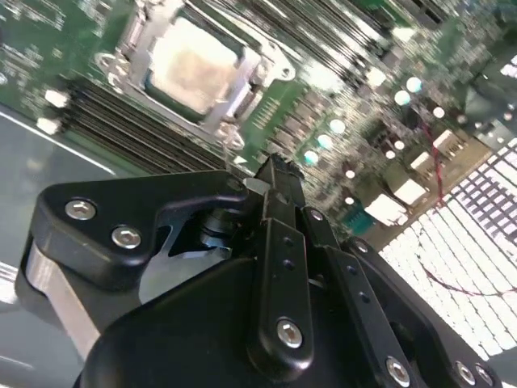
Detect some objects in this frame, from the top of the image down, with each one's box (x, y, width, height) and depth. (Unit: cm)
green circuit board: [0, 0, 513, 230], 18.4 cm
thin red wire: [416, 122, 101, 175], 19.3 cm
white metal grid: [381, 139, 136, 220], 16.6 cm

